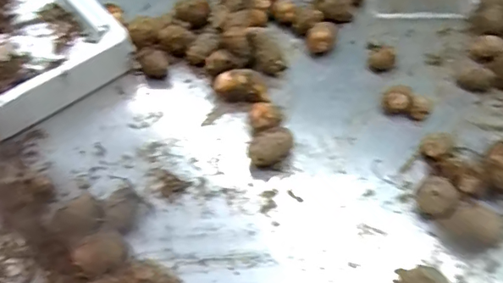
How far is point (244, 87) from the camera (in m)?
0.64
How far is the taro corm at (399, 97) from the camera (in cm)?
65.2
